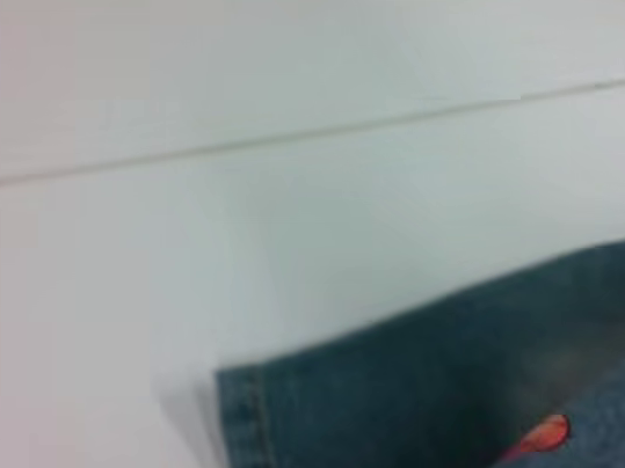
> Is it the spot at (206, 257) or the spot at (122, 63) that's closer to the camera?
The spot at (206, 257).
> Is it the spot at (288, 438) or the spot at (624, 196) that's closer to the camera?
The spot at (288, 438).
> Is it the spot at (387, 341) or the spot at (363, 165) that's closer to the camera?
The spot at (387, 341).
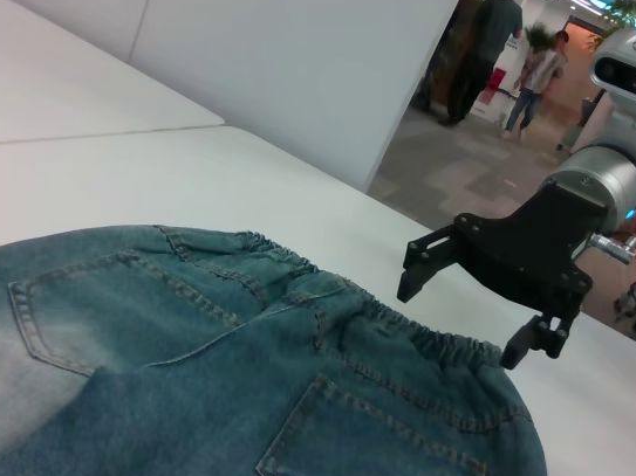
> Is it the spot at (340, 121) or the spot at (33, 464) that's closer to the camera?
The spot at (33, 464).
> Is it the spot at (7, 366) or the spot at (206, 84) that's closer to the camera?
The spot at (7, 366).
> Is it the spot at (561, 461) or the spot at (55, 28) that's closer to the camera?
The spot at (561, 461).
